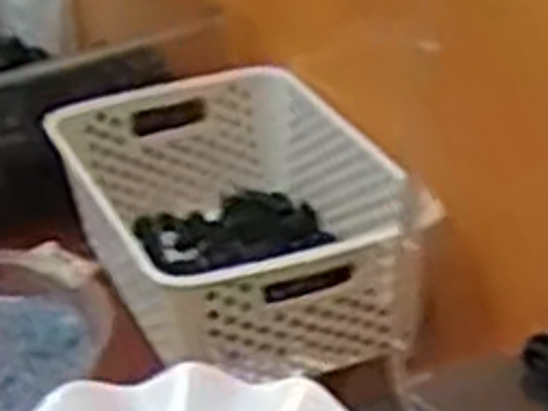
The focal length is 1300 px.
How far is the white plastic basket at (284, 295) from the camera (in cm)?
97.3
